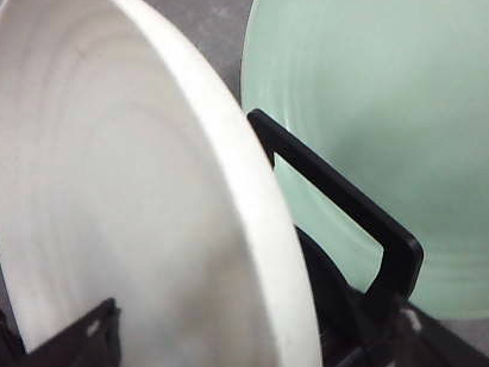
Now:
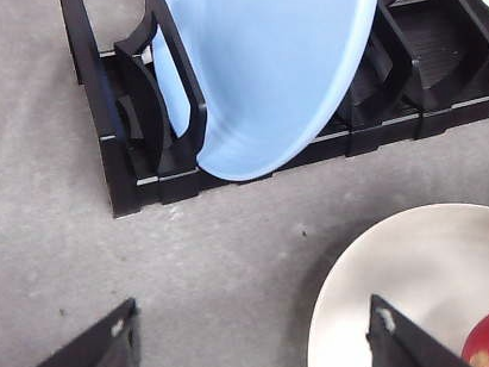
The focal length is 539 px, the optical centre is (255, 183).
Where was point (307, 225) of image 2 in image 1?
out of view
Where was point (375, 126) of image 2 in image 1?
out of view
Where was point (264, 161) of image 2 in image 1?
out of view
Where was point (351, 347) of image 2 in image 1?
out of view
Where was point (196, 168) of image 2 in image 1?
out of view
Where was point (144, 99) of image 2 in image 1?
out of view
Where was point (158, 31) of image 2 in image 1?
out of view
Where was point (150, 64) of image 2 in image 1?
out of view
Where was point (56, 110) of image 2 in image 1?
out of view
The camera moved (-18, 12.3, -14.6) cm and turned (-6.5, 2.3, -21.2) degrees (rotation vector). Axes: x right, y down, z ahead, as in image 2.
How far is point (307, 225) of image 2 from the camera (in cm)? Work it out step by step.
In image 1: out of view, so can't triangulate
Depth by eye ≈ 34.5 cm
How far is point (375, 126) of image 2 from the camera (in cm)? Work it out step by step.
In image 1: out of view, so can't triangulate
Depth by eye ≈ 36.2 cm
